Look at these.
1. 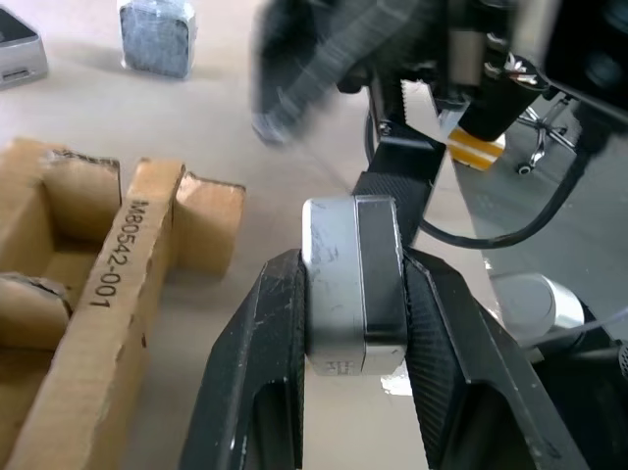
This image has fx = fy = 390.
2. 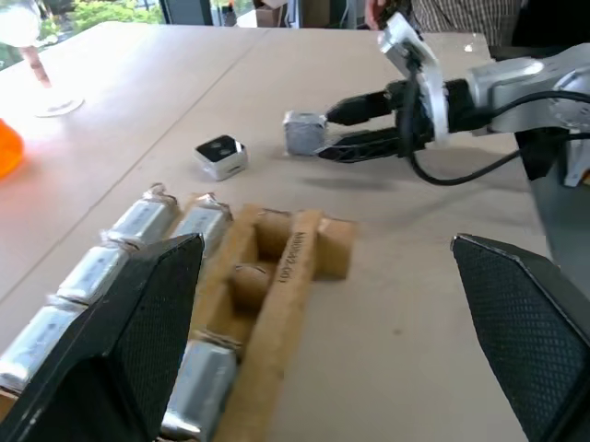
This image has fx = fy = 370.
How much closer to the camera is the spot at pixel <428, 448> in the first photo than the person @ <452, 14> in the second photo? 814 millimetres
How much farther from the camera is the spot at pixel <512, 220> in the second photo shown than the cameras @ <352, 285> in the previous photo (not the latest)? 209 millimetres
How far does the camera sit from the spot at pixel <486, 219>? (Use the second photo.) about 293 millimetres
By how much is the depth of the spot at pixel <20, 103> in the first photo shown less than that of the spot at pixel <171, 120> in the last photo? 243 millimetres
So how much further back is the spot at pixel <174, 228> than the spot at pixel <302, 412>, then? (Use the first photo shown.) about 78 millimetres
